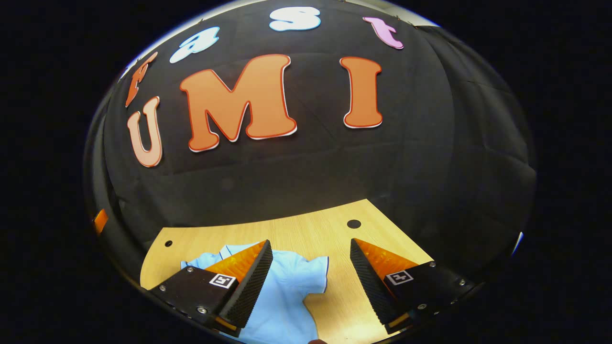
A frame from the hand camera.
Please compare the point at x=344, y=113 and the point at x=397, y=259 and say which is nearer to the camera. point at x=397, y=259
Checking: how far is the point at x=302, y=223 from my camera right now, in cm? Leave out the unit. 57.2
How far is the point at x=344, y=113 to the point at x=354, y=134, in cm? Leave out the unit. 9.1
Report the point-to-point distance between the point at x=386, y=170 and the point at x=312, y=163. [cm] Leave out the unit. 33.9
